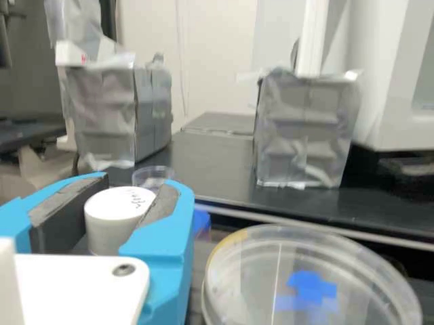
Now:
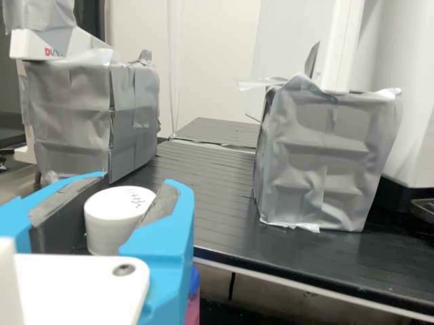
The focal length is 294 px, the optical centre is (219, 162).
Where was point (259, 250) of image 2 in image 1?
[255, 200]
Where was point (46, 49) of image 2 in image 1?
[82, 57]
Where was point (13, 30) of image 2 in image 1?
[57, 44]
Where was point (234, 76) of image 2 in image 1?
[238, 71]
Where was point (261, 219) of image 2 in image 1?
[258, 182]
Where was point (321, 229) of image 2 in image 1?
[306, 187]
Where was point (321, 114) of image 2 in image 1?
[300, 94]
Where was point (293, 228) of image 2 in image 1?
[283, 188]
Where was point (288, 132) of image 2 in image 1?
[275, 110]
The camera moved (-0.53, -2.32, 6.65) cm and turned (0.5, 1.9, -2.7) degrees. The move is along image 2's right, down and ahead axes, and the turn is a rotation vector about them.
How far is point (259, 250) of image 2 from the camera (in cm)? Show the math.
Same point in image 1: (255, 200)
Lens distortion: small
With the camera's turn undone = (255, 200) rotated by (-0.5, -1.9, 2.7) degrees = (243, 204)
Disparity in y = 204 - 250 = -46 px
Pixels from centre = 204 - 162 = 42 px
Depth = (focal length * move down - pixels from centre * move ahead) / disparity = (294 * (-2.32) - 42 * 6.65) / (-46) = (-682.08 - 279.3) / (-46) = -961.38 / (-46) = 20.9 cm
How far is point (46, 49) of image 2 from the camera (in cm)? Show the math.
Same point in image 1: (82, 57)
Lens distortion: small
With the camera's turn undone = (82, 57) rotated by (-0.5, -1.9, 2.7) degrees = (76, 52)
Disparity in x = 76 - 46 = 30 px
Pixels from centre = 76 - 219 = -143 px
Depth = (focal length * move right - pixels from centre * move ahead) / disparity = (294 * (-0.53) - (-143) * 6.65) / 30 = (-155.82 - (-950.95)) / 30 = 795.13 / 30 = 26.5 cm
